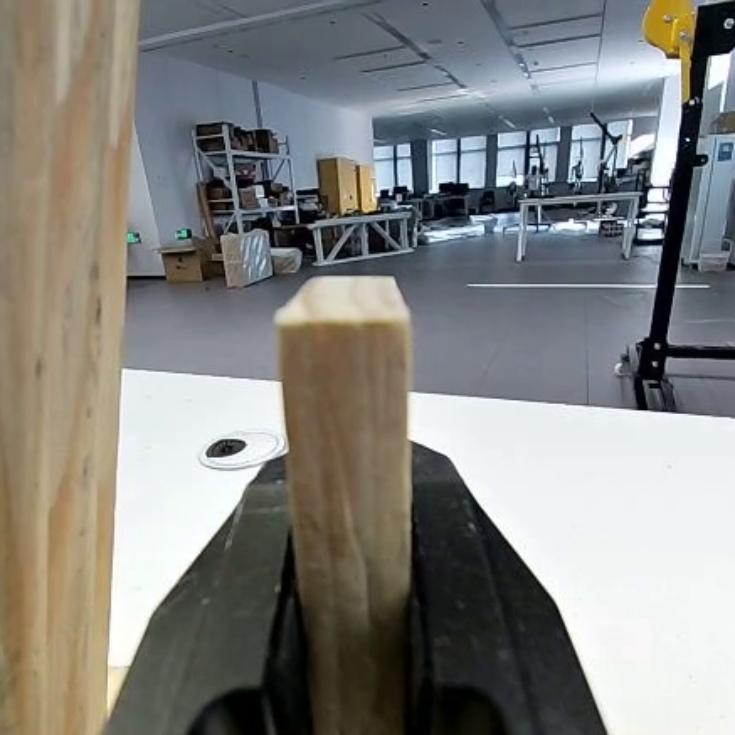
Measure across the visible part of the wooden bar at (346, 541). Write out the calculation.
True size: about 1.3 cm
Opposite edges: (293, 541), (411, 541)
Size in pixels = 411 - 293 = 118 px
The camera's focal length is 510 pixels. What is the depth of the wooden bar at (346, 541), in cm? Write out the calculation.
Depth = focal length * true size / size in pixels = 510 * 1.3 / 118 = 5.6 cm
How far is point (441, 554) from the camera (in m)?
0.06
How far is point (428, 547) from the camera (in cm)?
6.2
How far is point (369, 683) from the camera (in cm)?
6.1
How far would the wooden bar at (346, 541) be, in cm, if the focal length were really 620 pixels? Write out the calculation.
Depth = focal length * true size / size in pixels = 620 * 1.3 / 118 = 6.8 cm
